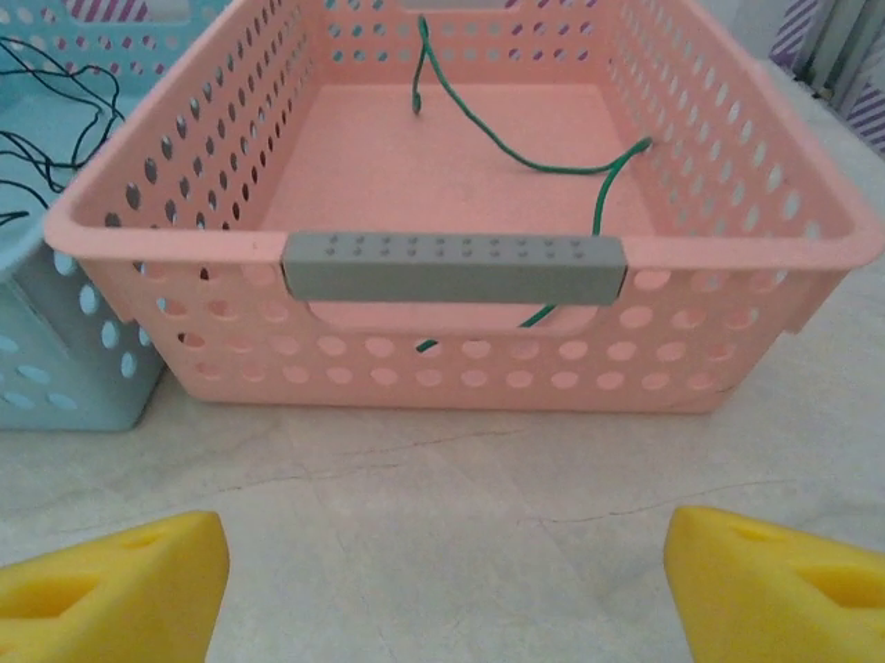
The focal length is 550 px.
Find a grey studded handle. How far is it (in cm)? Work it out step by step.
Pixel: (327, 265)
Edge pixels: (282, 266), (625, 271)
Size in pixels = sqrt((625 - 282)^2 + (271 - 266)^2) = 343 px
Real size ≈ 7.9 cm
Distance = focal length * real size / size in pixels = 550 * 7.9 / 343 = 12.7 cm
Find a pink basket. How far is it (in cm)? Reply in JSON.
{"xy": [281, 130], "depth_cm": 29.6}
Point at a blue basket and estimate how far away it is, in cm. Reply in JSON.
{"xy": [80, 369], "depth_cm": 16.2}
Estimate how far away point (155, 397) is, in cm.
20.3
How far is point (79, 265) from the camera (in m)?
0.151
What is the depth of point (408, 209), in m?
0.274
